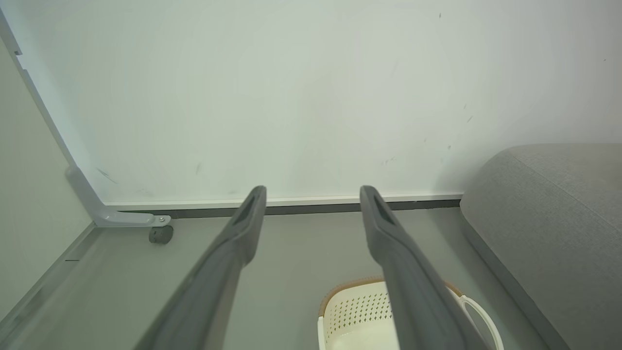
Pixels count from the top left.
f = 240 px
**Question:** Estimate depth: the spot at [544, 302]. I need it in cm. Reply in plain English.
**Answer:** The distance between the lens and the spot at [544, 302] is 45.9cm.

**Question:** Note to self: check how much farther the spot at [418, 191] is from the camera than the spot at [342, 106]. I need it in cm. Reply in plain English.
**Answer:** The depth offset of the spot at [418, 191] relative to the spot at [342, 106] is 20.4cm.

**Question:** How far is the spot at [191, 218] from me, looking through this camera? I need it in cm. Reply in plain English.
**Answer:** Measured from the camera, the spot at [191, 218] is 77.5cm away.

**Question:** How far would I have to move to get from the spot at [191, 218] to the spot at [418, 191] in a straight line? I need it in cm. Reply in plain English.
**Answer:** The spot at [191, 218] and the spot at [418, 191] are 78.2cm apart.

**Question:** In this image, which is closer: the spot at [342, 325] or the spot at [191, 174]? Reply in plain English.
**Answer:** Between the spot at [342, 325] and the spot at [191, 174], the one that comes first in depth is the spot at [342, 325].

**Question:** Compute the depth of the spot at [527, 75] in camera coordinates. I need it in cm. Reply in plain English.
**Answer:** The camera depth at the spot at [527, 75] is 60.7cm.

